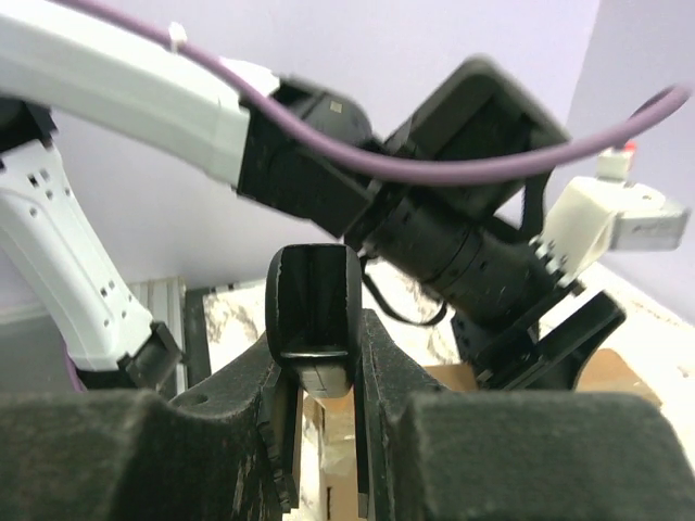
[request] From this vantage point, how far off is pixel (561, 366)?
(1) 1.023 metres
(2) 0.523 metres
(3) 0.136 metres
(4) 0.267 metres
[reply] 4
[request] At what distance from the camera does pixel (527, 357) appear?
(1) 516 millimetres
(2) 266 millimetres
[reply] 2
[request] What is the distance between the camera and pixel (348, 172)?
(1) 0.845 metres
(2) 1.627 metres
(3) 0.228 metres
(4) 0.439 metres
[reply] 3
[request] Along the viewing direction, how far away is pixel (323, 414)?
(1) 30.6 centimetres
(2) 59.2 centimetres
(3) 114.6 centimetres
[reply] 1
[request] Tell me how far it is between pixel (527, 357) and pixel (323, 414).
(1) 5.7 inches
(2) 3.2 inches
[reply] 1
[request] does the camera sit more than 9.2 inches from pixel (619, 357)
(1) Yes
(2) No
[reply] 1
